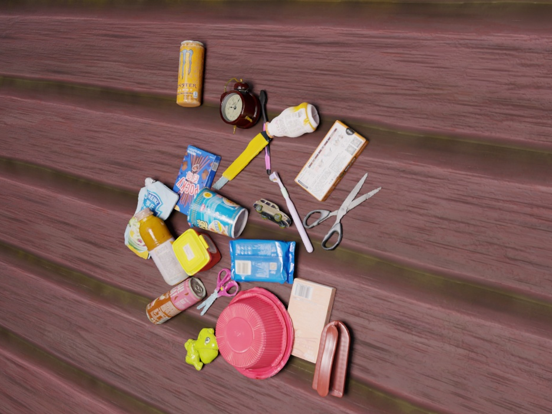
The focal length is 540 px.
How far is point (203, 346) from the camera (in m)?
1.222
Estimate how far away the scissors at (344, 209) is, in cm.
109.7
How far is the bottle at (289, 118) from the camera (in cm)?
113.3
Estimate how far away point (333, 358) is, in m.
1.028
